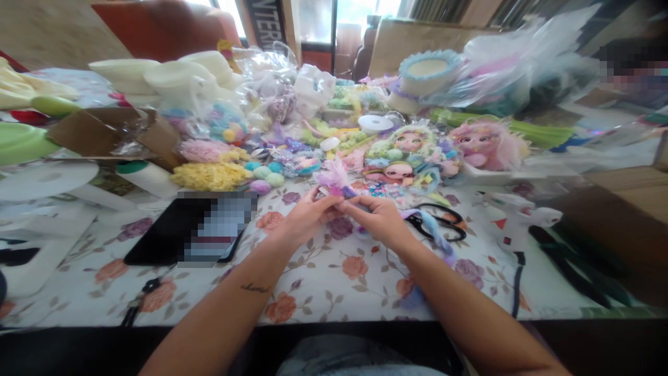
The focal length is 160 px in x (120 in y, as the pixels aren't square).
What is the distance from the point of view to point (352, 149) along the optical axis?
1.283 ft

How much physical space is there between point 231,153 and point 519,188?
65.7cm

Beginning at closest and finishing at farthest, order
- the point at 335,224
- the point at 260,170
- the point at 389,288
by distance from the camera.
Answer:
the point at 389,288 < the point at 335,224 < the point at 260,170

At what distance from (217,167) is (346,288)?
0.342 metres

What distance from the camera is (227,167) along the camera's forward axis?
1.016ft

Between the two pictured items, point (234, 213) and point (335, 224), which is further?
point (234, 213)

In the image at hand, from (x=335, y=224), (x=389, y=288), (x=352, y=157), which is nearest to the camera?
(x=389, y=288)

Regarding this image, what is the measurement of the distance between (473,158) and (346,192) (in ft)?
0.994

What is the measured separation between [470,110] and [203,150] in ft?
2.219

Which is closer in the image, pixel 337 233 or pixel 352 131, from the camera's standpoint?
pixel 337 233

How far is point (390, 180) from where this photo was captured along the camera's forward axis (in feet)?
1.262

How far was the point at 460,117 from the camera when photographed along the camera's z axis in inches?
16.02

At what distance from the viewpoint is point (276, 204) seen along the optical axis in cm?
32.2

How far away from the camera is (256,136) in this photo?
40.7 centimetres

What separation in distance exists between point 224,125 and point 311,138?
18.5 cm

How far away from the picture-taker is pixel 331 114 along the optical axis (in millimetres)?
507

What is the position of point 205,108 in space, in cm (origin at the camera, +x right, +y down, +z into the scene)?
(-28.0, -22.9, 34.7)

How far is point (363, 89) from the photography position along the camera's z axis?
62.4 centimetres

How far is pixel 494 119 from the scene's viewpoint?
35.3 centimetres

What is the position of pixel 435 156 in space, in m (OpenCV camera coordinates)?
(0.197, -0.088, 0.329)

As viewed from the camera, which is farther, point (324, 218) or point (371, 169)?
point (371, 169)

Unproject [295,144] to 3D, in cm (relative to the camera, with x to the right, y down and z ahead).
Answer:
(-10.6, -15.2, 41.3)

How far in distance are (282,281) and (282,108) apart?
0.525 metres
